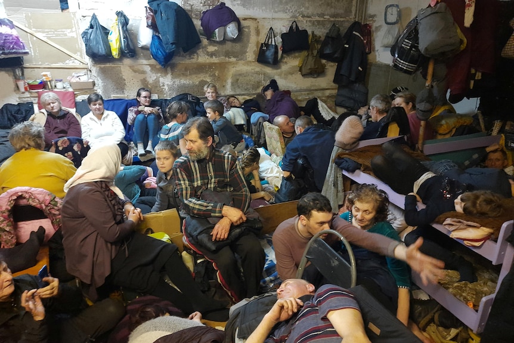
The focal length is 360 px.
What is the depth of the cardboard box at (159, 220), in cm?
299.8
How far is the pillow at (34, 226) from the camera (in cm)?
256.6
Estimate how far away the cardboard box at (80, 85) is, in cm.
560.2
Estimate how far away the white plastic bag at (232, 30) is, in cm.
608.2
